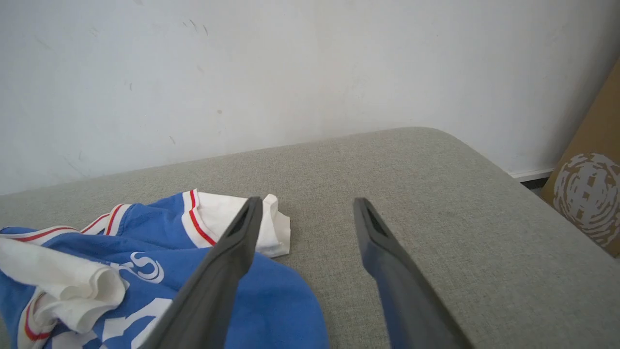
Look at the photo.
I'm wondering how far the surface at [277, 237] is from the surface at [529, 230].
25.3 centimetres.

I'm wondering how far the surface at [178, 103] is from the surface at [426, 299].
54.8 centimetres.

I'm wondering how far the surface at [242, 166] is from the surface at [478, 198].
32.4 centimetres.

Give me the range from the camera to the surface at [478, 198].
27.6 centimetres.

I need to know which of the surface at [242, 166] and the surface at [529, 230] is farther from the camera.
The surface at [242, 166].

